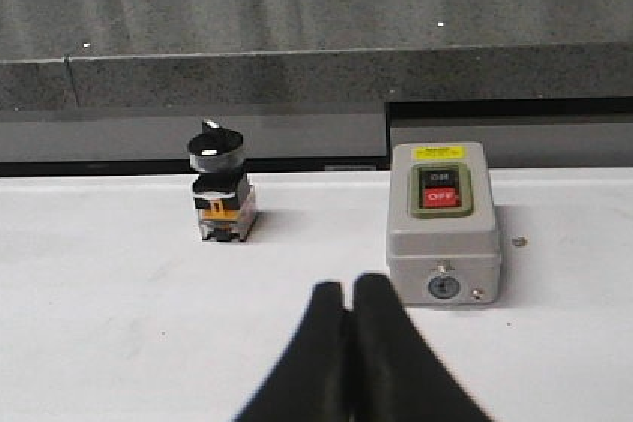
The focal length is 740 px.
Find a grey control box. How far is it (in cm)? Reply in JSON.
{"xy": [444, 262], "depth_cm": 38.1}
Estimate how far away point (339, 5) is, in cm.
60.5
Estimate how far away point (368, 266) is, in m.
0.436
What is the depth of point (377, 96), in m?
0.509
